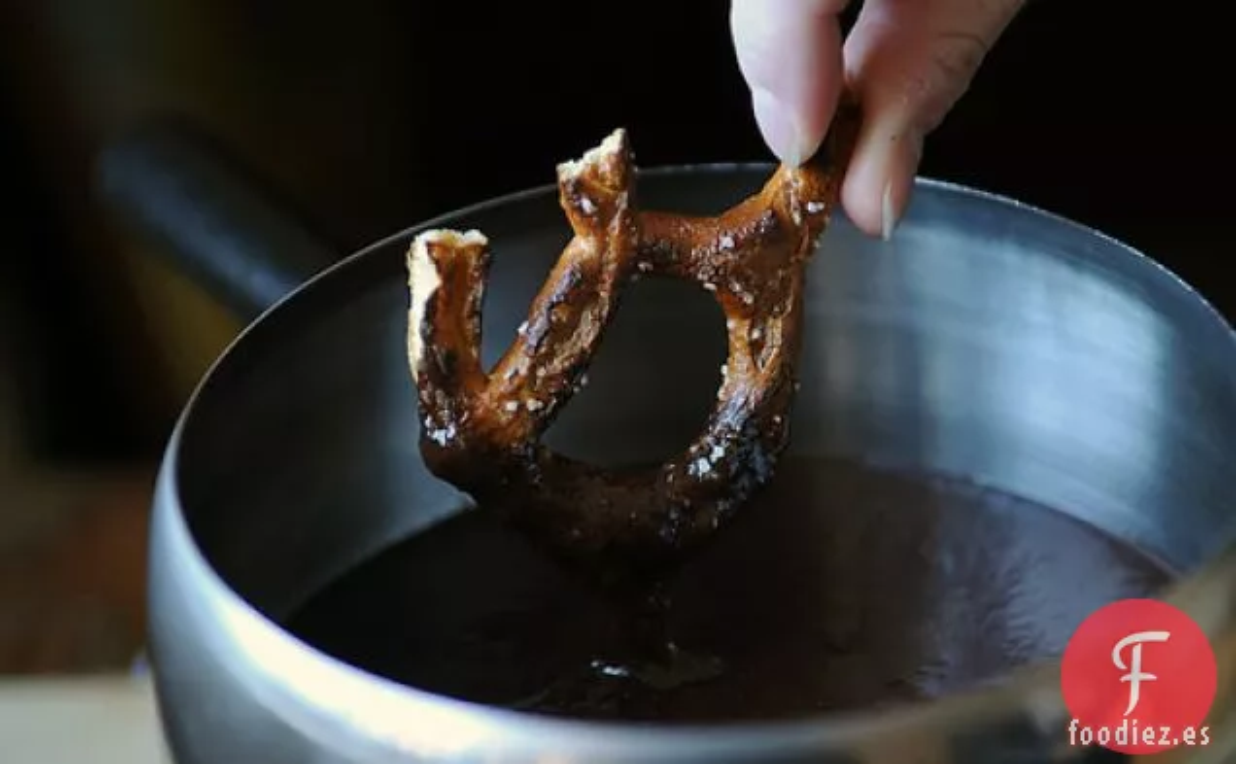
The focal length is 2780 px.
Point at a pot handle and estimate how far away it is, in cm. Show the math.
Pixel: (208, 216)
Edge pixels: (107, 144), (302, 282)
Span in the image = sqrt((302 - 107)**2 + (282 - 144)**2) = 239 px
True span ~ 4.1 cm
Distance from the camera = focal length * true span / span in the image = 2780 * 4.1 / 239 = 47.7 cm
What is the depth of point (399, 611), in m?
0.433
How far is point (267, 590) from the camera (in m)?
0.430
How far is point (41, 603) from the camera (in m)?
0.615
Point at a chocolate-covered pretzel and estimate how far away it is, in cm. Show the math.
Pixel: (576, 327)
Edge pixels: (451, 483), (856, 129)
Span in the image = sqrt((856 - 451)**2 + (483 - 129)**2) = 538 px
True span ~ 7.8 cm
Distance from the camera = focal length * true span / span in the image = 2780 * 7.8 / 538 = 40.3 cm
